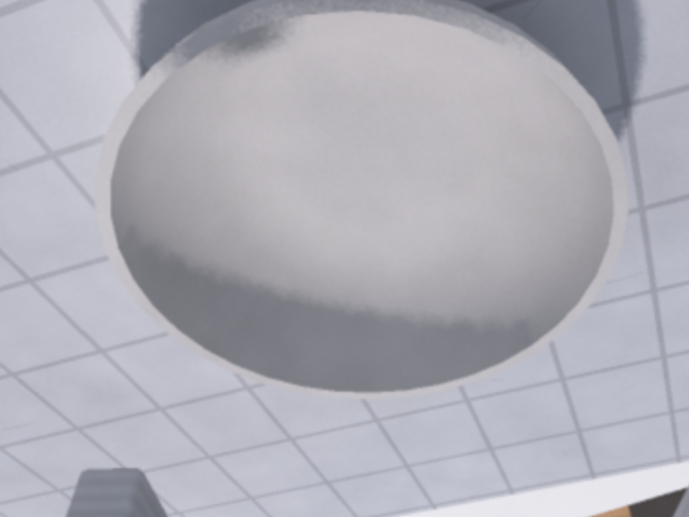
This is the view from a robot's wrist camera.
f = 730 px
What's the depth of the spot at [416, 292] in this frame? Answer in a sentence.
The distance from the camera to the spot at [416, 292] comes out to 0.202 m.
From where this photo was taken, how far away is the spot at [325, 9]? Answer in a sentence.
From the lens, the spot at [325, 9] is about 0.124 m away.
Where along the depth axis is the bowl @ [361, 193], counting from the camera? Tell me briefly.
The bowl @ [361, 193] appears at a camera distance of 0.186 m.
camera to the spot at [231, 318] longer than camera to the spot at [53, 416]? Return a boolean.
false
